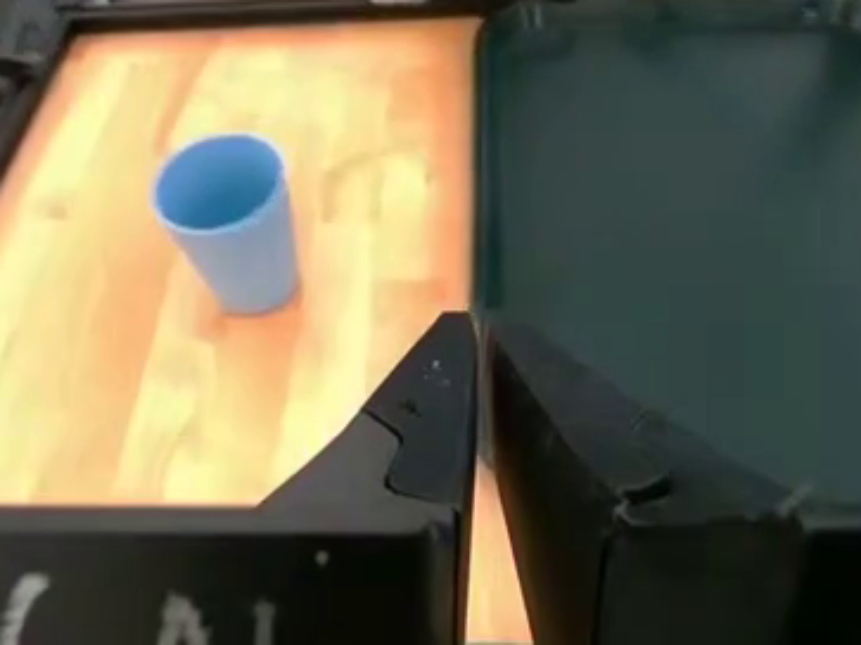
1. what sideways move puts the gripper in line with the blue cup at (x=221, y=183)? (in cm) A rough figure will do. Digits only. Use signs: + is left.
+13
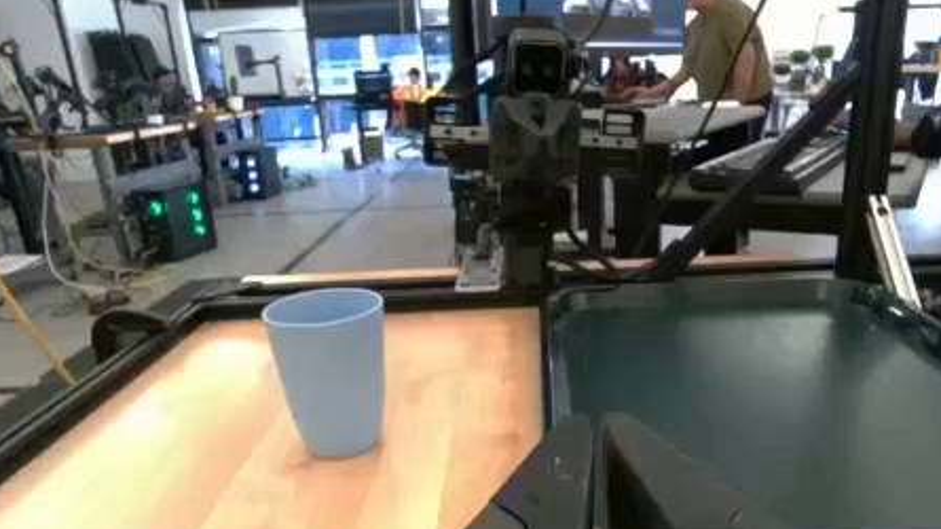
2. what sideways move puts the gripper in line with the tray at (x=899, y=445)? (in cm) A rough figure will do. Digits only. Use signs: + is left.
-24
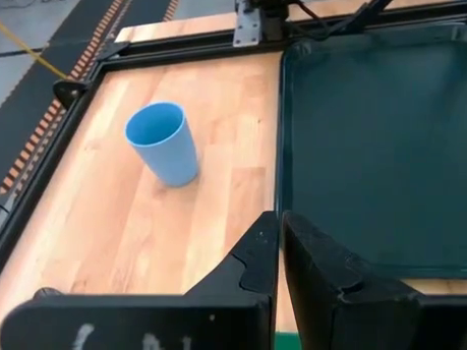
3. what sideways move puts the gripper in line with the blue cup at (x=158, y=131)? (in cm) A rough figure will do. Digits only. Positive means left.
+14
